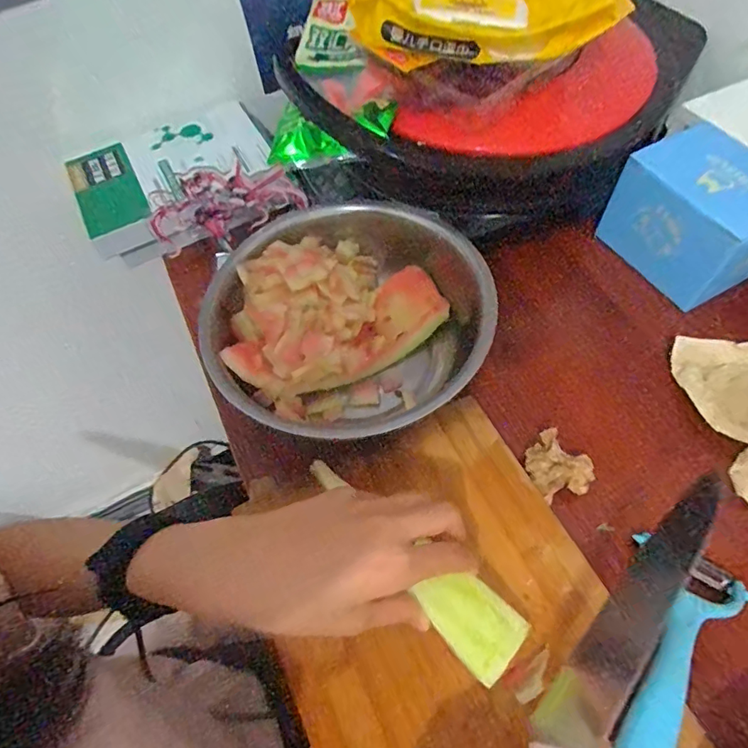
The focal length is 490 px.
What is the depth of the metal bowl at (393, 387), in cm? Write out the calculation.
Edges: (197, 321), (497, 321)
Actual size ≈ 25.7 cm
Size in pixels = 497 - 197 = 300 px
Distance from the camera = focal length * actual size / size in pixels = 490 * 25.7 / 300 = 42.0 cm
